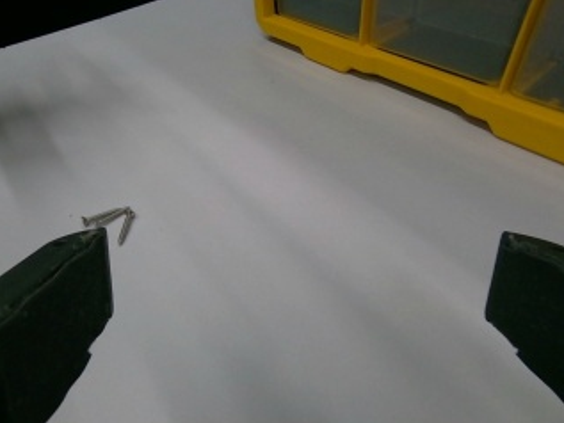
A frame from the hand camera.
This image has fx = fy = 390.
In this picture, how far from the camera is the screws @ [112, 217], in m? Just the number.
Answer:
0.241
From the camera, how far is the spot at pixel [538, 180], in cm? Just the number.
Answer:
24.0
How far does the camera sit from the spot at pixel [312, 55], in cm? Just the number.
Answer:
36.9
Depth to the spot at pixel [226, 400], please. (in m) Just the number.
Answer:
0.161
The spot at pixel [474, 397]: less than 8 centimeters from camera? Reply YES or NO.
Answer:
NO
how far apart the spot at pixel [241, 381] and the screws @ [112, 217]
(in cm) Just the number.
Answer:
13.7
